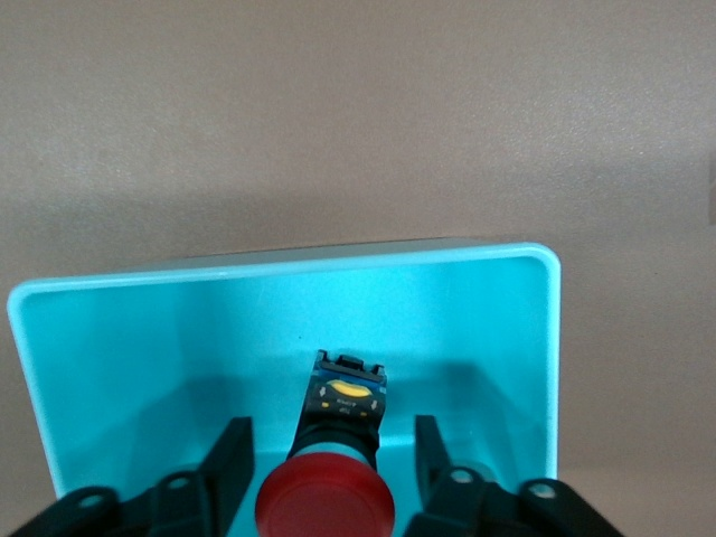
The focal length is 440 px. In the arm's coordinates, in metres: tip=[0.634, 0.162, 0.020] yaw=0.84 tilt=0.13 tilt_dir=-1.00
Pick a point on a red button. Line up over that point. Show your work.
Red button: at (324, 502)
Spot straight below the gripper: (340, 400)
Error right in the image ≈ 0.003 m
Error up in the image ≈ 0.015 m, after correcting for the viewing angle (in raw pixels, the point is below the landing spot)
Image right, in the arm's axes = (cos(yaw), sin(yaw)) = (cos(0.84), sin(0.84)) = (0.667, 0.745)
Image up, in the arm's axes = (-sin(yaw), cos(yaw)) = (-0.745, 0.667)
Move = error right · image right + error up · image up = 0.003 · (0.667, 0.745) + 0.015 · (-0.745, 0.667) = (-0.009, 0.012) m
Target = tip + move = (0.634, 0.162) + (-0.009, 0.012) = (0.625, 0.174) m
Length of the move = √((-0.009)² + 0.012²) = 0.015 m
Lined up before the move (within 0.02 m)? 0.015 < 0.02, so yes
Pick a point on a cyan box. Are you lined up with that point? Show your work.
Cyan box: at (134, 336)
Spot straight below the gripper: (340, 400)
Error right in the image ≈ -0.071 m
Error up in the image ≈ 0.041 m
Image right, in the arm's axes = (cos(yaw), sin(yaw)) = (cos(0.84), sin(0.84)) = (0.667, 0.745)
Image up, in the arm's axes = (-sin(yaw), cos(yaw)) = (-0.745, 0.667)
Move = error right · image right + error up · image up = -0.071 · (0.667, 0.745) + 0.041 · (-0.745, 0.667) = (-0.078, -0.026) m
Target = tip + move = (0.634, 0.162) + (-0.078, -0.026) = (0.556, 0.136) m
Length of the move = √((-0.078)² + (-0.026)²) = 0.082 m
Lined up (within 0.02 m)? 0.082 ≥ 0.02, so no
